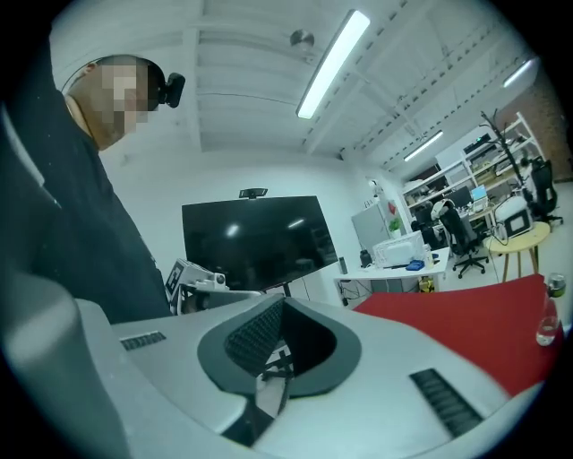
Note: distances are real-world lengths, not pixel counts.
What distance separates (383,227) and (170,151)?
9.953 ft

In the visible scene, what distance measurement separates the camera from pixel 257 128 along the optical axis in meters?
1.639

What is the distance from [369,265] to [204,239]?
5.743 ft

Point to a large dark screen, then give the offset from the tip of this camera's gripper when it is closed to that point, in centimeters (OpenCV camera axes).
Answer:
[255,236], offset (-20.3, 0.7, 89.0)

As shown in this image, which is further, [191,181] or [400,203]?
[400,203]

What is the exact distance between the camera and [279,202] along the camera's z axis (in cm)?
118.1

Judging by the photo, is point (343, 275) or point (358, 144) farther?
point (358, 144)

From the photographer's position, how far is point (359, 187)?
232.8 cm

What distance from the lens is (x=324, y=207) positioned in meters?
1.928

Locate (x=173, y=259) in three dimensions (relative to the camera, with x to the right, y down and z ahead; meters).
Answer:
(-1.060, 0.301, 1.072)

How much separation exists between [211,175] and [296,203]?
1.094 m

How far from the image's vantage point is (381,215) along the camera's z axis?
1568mm

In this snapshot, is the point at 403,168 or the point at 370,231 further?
the point at 403,168

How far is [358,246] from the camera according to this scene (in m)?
1.952

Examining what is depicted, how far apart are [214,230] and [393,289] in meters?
2.237

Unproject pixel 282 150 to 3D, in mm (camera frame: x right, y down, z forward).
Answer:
(-20, -1256, 2002)

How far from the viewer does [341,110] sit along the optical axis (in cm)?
135.8

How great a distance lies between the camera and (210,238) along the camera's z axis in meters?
0.856
